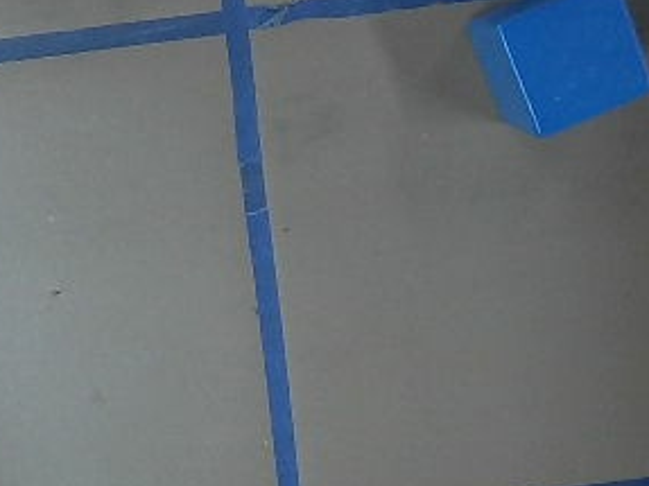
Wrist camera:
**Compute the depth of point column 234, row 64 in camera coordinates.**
0.45 metres

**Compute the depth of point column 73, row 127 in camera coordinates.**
0.45 metres

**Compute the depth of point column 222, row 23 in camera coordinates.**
0.44 metres

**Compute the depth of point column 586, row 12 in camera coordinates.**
0.41 metres

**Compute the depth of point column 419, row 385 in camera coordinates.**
0.49 metres

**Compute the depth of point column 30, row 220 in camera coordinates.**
0.45 metres

